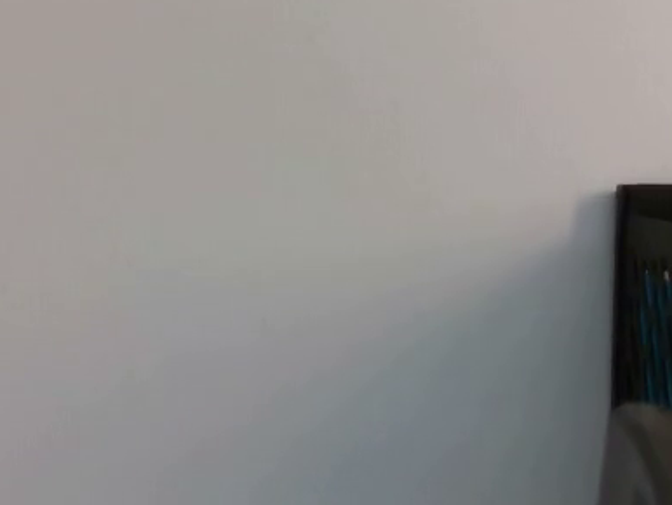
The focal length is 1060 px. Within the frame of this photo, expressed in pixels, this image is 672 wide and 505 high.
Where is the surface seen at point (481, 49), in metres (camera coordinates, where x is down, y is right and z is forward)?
(-0.109, 0.078, 0.570)

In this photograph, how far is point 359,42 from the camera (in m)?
0.555

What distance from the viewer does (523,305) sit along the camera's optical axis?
2.008 feet

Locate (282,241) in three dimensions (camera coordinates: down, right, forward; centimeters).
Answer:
(-0.6, -2.9, 58.3)

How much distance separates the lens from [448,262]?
1.967ft

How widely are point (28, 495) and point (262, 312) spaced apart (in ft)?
0.538

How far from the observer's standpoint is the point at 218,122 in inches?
22.06

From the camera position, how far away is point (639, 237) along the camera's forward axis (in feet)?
1.786

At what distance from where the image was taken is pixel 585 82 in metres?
0.583

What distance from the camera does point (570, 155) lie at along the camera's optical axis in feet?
1.948

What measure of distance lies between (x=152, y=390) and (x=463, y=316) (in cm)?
18.0

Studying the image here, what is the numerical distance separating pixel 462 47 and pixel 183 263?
19.0 centimetres

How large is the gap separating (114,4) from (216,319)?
0.179 metres

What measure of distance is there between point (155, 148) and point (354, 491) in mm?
230

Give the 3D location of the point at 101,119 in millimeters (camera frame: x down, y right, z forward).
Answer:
(-70, -122, 546)

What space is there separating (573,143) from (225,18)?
20.4 centimetres

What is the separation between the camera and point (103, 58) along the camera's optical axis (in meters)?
0.535

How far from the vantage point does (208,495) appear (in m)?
0.607
